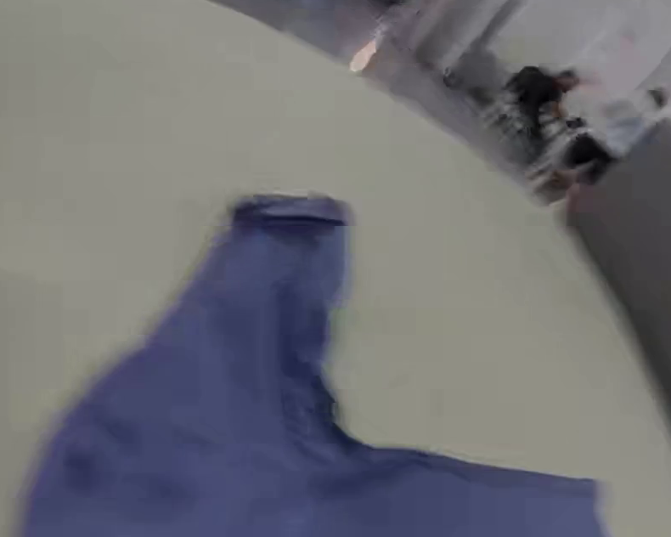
Query: the depth at the spot at pixel (395, 46)?
Result: roughly 6117 mm
Query: Tell me the distance from the viewpoint to the spot at pixel (555, 247).
Result: roughly 1118 mm
Query: Any idea how far the spot at pixel (395, 46) is from the spot at pixel (555, 247)?
Result: roughly 5754 mm
Query: I need to know which of the spot at pixel (250, 505) and the spot at pixel (478, 424) is farther from the camera.
Result: the spot at pixel (478, 424)
Query: Give the 3D distance separating the spot at pixel (250, 505) and the spot at pixel (121, 473).
Result: roughly 73 mm
